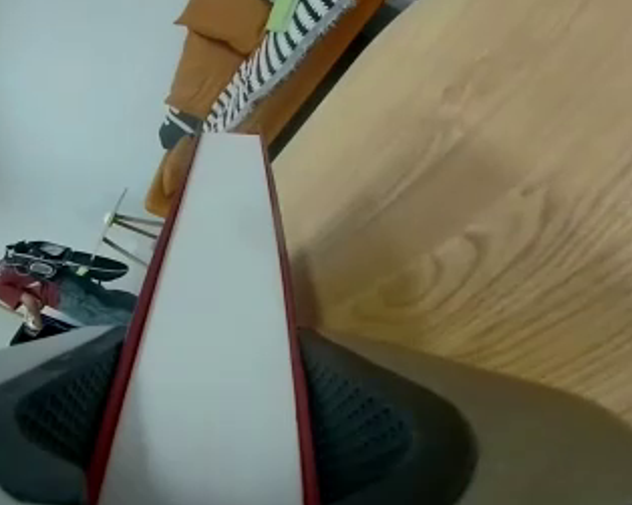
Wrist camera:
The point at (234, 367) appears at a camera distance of 86 mm.
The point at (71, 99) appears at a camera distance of 1564 mm.
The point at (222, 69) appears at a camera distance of 1394 mm.
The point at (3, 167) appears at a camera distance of 1886 mm.
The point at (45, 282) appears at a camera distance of 1566 mm.
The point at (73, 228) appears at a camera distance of 2645 mm.
